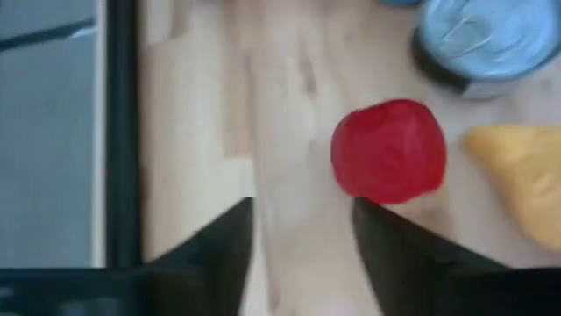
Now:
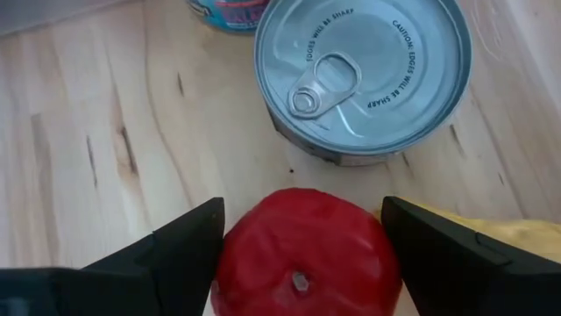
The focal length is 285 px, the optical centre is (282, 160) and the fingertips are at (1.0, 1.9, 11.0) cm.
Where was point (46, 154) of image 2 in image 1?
[253, 76]
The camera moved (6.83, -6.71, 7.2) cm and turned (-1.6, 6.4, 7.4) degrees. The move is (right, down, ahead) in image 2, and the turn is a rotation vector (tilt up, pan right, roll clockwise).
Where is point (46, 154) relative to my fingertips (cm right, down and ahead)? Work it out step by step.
Match in image 1: (253, 76)
Lens distortion: small
Corrected for the turn = (253, 76) rotated by (1.6, -6.4, -7.4) degrees = (209, 72)
Parallax in x = 209 - 46 = 163 px
Pixels from centre = 209 - 282 = -73 px
Depth = (focal length * move right - pixels from centre * move ahead) / parallax = (285 * 6.83 - (-73) * 7.2) / 163 = (1946.55 - (-525.6)) / 163 = 2472.15 / 163 = 15.2 cm
Right of the camera ~ -12.8 cm
Down from the camera ~ -0.4 cm
From the fingertips = (right, down, depth) - fingertips = (-12.8, -0.4, 15.2) - (1.0, 1.9, 11.0) = (-13.8, -2.3, 4.2) cm
Is that point where the fingertips would close? no
